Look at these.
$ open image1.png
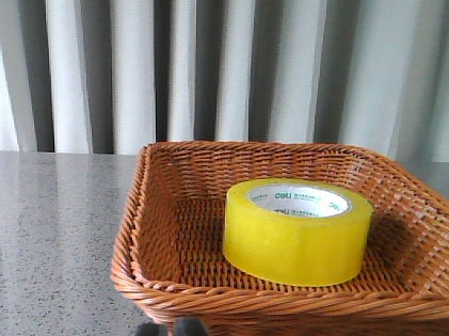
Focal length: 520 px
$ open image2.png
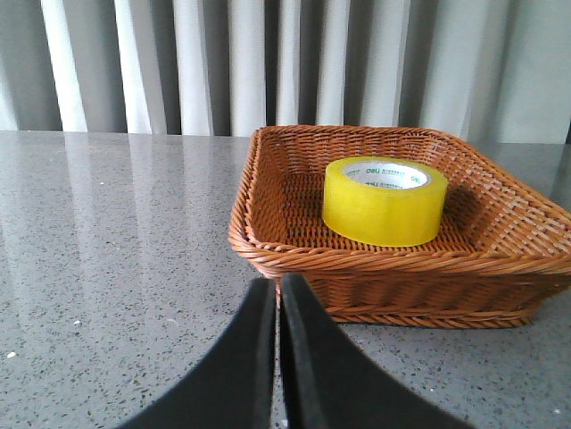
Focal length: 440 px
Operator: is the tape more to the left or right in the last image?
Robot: Right.
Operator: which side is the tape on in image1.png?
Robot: Right.
